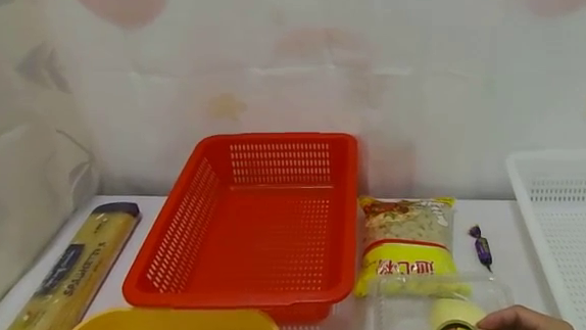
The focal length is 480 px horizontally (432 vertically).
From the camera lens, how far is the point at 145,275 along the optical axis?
25.46 inches

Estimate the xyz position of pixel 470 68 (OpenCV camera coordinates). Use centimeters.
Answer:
(26.8, -16.0, 68.4)

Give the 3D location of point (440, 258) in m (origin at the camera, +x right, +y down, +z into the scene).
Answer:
(0.206, 0.144, 0.671)

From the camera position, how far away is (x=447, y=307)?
1.960 ft

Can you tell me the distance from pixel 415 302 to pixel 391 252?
9.5cm

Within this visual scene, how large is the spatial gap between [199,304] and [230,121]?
0.372 meters

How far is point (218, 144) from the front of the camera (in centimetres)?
86.6

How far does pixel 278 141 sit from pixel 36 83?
0.368m

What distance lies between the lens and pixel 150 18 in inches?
28.22

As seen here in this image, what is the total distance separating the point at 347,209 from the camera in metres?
0.680

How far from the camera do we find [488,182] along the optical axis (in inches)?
32.65

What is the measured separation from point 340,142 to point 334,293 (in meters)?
0.308

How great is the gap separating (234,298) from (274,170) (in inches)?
12.74

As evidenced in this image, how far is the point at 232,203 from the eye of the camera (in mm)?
898

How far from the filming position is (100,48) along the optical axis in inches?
29.92

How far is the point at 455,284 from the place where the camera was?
0.632 meters

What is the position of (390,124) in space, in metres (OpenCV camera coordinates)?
(0.165, -0.075, 0.798)

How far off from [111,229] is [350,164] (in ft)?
1.293
